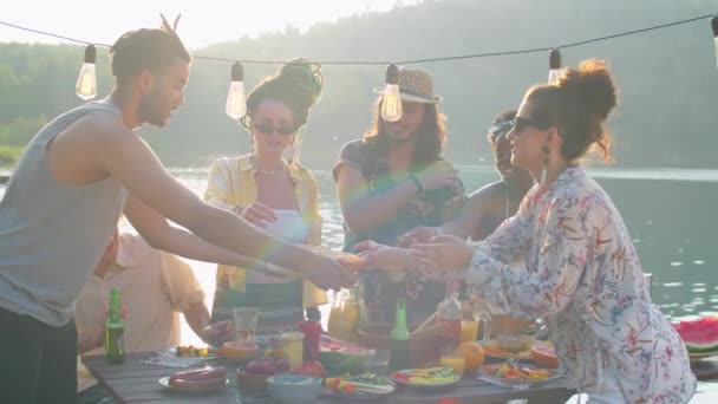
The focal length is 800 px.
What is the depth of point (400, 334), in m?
2.96
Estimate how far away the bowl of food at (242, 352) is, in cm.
311.9
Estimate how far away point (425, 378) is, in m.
2.83
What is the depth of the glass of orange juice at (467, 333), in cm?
329.5
